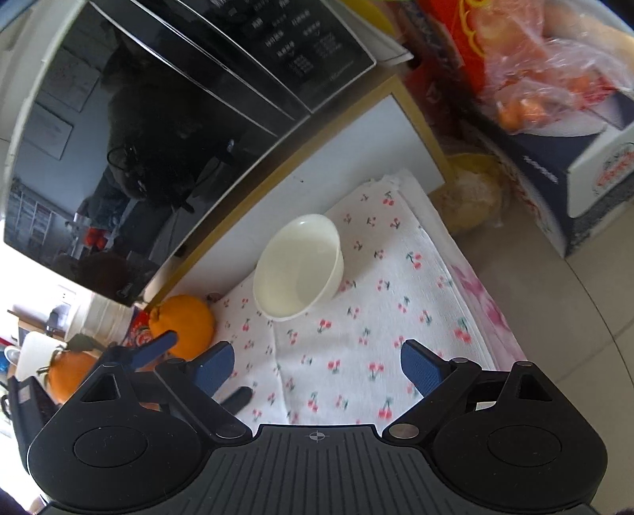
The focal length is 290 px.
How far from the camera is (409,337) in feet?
0.767

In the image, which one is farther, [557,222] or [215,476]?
[557,222]

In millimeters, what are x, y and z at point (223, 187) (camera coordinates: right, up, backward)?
(-96, 87, -282)

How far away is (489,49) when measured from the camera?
0.887ft

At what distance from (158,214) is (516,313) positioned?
57.1 centimetres

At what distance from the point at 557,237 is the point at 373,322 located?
398 millimetres

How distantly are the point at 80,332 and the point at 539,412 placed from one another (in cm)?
53.7

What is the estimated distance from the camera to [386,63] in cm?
26.0

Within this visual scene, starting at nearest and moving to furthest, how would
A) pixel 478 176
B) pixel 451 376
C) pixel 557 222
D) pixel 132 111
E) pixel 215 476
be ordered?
pixel 215 476
pixel 451 376
pixel 132 111
pixel 557 222
pixel 478 176

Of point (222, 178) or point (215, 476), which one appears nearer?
point (215, 476)

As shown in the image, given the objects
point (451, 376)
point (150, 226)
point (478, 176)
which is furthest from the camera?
point (478, 176)

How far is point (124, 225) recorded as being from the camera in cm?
28.6

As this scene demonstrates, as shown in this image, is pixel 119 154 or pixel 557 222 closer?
pixel 119 154

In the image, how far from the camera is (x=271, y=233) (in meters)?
0.396

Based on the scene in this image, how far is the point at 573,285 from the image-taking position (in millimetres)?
380

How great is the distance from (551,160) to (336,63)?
0.932ft

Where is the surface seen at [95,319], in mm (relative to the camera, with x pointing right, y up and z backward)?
(-358, -75, -375)

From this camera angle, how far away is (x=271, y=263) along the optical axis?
0.339 m

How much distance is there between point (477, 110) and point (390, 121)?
0.213 meters

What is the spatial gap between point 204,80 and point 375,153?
8.40 inches

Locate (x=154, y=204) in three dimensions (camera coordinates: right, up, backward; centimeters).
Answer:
(-17.5, 7.4, -27.8)

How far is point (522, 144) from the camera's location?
11.91 inches

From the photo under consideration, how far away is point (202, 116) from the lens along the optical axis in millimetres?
223
